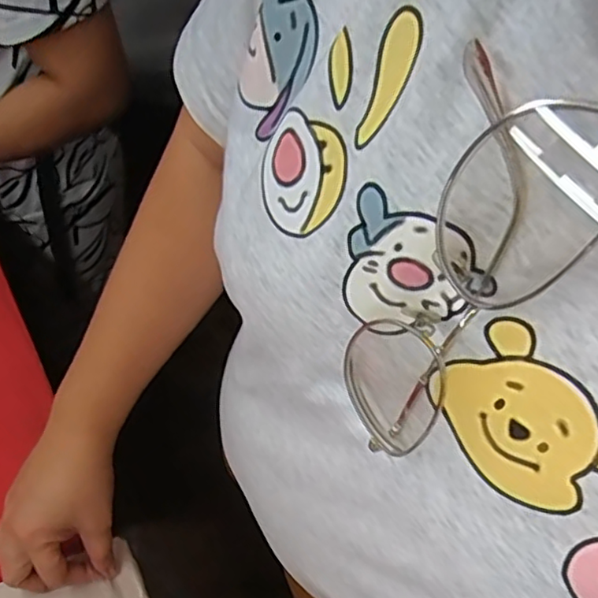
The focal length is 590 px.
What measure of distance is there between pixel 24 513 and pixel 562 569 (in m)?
0.343

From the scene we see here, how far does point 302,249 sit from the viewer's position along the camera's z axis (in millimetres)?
238

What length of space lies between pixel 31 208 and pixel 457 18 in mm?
738

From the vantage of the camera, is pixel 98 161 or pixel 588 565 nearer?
pixel 588 565

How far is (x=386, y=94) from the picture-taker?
213mm

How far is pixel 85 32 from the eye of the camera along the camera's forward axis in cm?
61.2

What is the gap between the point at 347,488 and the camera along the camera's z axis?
273mm

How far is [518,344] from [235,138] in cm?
15.5

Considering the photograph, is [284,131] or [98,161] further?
[98,161]

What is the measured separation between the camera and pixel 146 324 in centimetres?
41.3

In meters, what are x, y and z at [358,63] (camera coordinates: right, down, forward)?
(0.015, -0.072, 0.217)

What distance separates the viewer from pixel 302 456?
0.307 meters

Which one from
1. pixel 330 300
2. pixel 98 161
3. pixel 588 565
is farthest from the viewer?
pixel 98 161

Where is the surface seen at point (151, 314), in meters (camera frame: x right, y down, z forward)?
(-0.107, 0.012, 0.413)

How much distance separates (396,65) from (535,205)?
0.063 meters

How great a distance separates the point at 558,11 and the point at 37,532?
39.2cm

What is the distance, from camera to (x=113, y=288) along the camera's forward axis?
0.420 m

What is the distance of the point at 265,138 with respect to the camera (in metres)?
0.267

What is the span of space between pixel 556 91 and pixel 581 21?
1.4 centimetres

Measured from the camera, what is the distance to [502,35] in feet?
0.616

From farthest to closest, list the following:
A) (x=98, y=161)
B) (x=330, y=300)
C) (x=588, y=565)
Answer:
(x=98, y=161) → (x=330, y=300) → (x=588, y=565)

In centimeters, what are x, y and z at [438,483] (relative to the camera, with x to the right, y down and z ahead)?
(4.9, 6.9, 22.4)

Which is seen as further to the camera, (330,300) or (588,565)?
(330,300)
